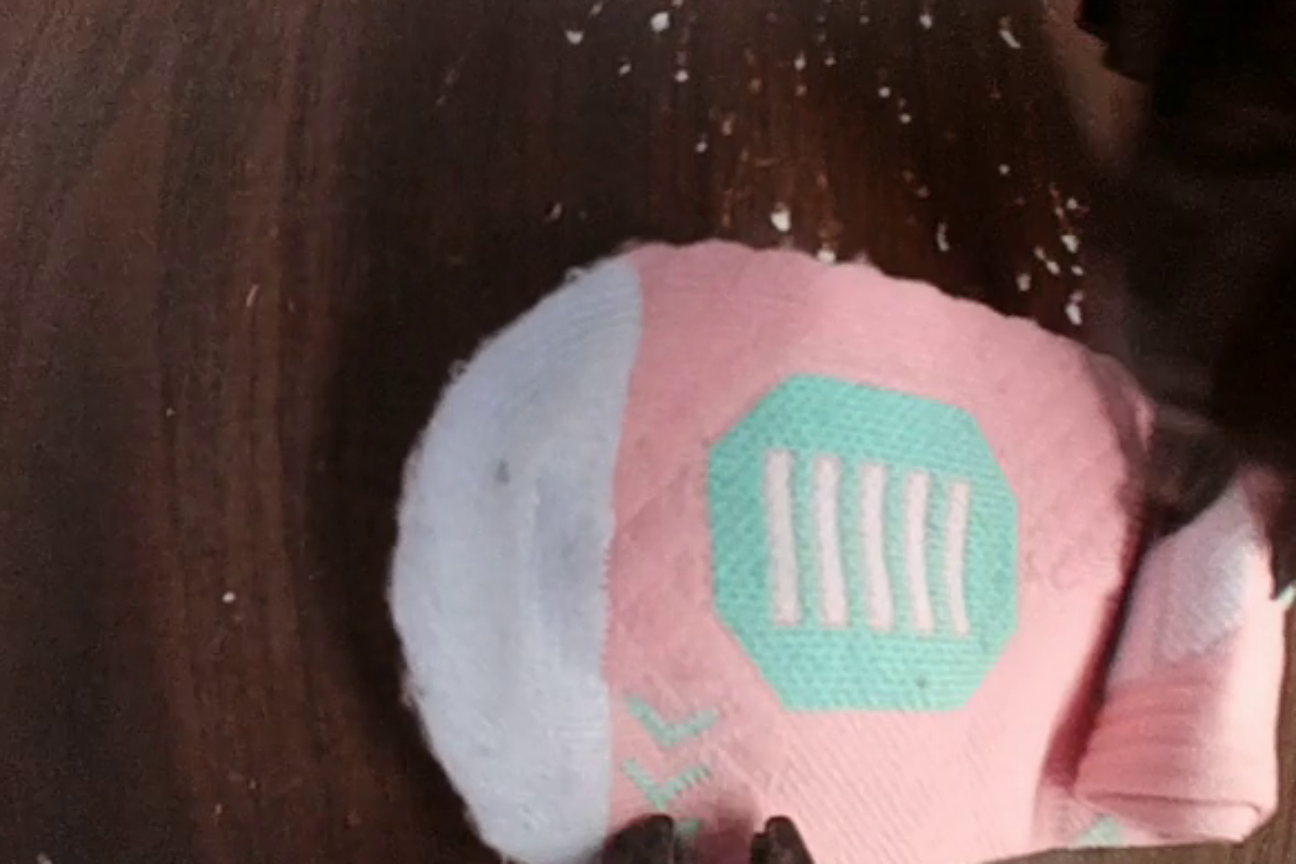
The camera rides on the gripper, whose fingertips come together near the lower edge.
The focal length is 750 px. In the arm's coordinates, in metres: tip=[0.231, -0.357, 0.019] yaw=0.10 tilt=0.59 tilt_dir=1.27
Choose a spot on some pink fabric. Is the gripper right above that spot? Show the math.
Pink fabric: at (896, 796)
Spot straight below the gripper: (719, 850)
Error right in the image ~ 0.026 m
Error up in the image ~ 0.006 m
Image right, in the arm's axes = (cos(yaw), sin(yaw)) = (cos(0.10), sin(0.10)) = (0.995, 0.100)
Image up, in the arm's axes = (-sin(yaw), cos(yaw)) = (-0.100, 0.995)
Move = error right * image right + error up * image up = 0.026 * (0.995, 0.100) + 0.006 * (-0.100, 0.995) = (0.025, 0.009) m
Target = tip + move = (0.231, -0.357) + (0.025, 0.009) = (0.256, -0.348) m
Distance to move = sqrt(0.025**2 + 0.009**2) = 0.027 m
Lined up (within 0.02 m)? 0.027 >= 0.02, so no
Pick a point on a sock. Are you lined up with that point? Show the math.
Sock: at (768, 527)
Spot straight below the gripper: (719, 850)
Error right in the image ~ 0.003 m
Error up in the image ~ 0.045 m
Image right, in the arm's axes = (cos(yaw), sin(yaw)) = (cos(0.10), sin(0.10)) = (0.995, 0.100)
Image up, in the arm's axes = (-sin(yaw), cos(yaw)) = (-0.100, 0.995)
Move = error right * image right + error up * image up = 0.003 * (0.995, 0.100) + 0.045 * (-0.100, 0.995) = (-0.002, 0.045) m
Target = tip + move = (0.231, -0.357) + (-0.002, 0.045) = (0.229, -0.312) m
Distance to move = sqrt((-0.002)**2 + 0.045**2) = 0.045 m
Lined up (within 0.02 m)? 0.045 >= 0.02, so no
